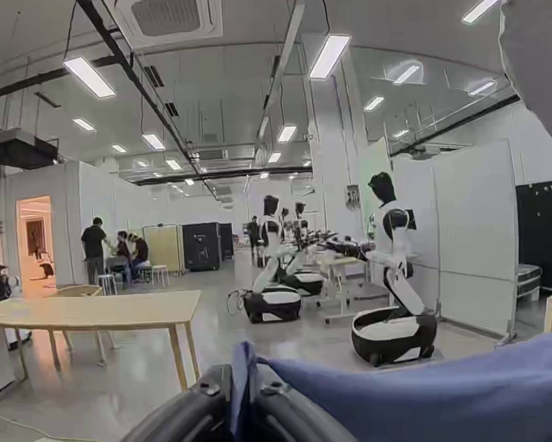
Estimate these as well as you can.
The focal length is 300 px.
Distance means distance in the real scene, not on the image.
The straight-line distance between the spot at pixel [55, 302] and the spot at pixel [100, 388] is 0.79 m.
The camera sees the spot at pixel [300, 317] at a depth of 3.72 m.
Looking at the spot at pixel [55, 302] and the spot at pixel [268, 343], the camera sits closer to the spot at pixel [55, 302].
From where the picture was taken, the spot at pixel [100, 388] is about 1.89 m away.
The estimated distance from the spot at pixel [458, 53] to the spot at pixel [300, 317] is 7.34 m.
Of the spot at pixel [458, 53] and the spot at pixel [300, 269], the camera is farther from the spot at pixel [458, 53].
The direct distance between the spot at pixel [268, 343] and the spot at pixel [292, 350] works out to 0.32 m.
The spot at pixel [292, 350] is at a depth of 2.70 m.
